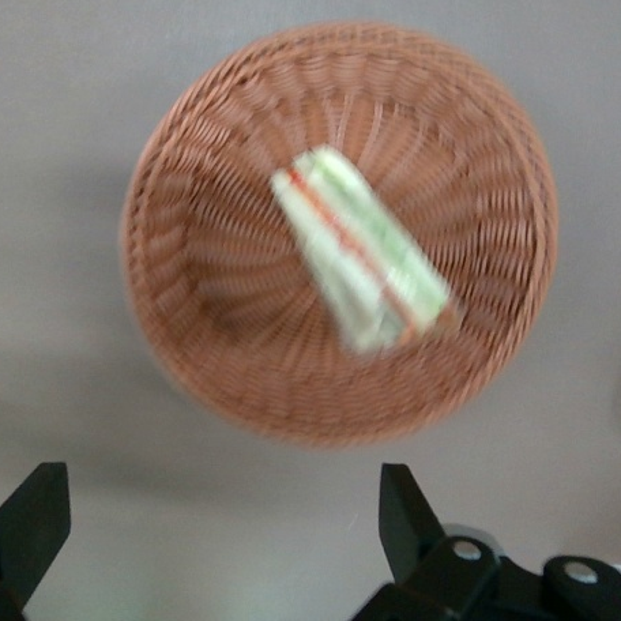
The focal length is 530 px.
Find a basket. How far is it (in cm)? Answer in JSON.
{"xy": [232, 313], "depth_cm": 41.9}
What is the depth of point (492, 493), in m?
0.486
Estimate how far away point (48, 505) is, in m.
0.134
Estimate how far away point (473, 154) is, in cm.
35.9
